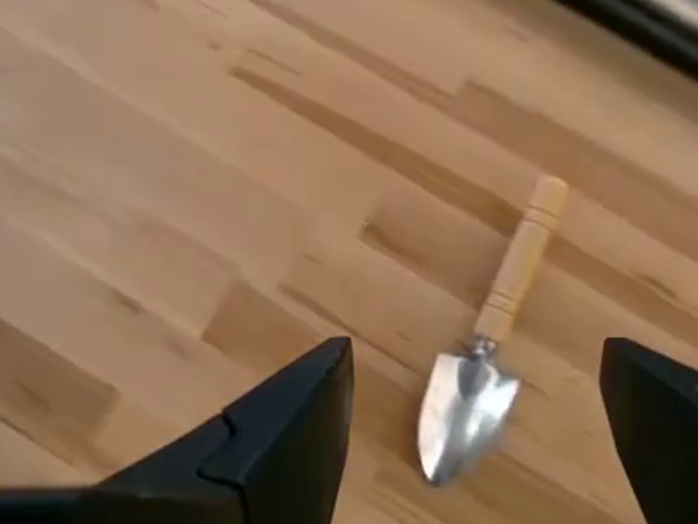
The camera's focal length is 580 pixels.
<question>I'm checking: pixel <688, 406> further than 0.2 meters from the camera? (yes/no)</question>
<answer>no</answer>
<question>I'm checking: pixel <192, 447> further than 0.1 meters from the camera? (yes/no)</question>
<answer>no</answer>
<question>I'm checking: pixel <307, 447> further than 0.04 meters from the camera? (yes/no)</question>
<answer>yes</answer>
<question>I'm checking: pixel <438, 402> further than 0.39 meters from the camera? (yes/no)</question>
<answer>no</answer>
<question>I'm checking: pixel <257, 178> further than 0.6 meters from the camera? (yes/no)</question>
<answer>no</answer>
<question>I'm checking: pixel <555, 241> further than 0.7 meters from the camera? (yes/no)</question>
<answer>no</answer>
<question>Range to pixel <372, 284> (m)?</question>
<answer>Around 0.315 meters.</answer>
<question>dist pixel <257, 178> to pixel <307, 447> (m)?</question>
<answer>They're about 0.262 meters apart.</answer>
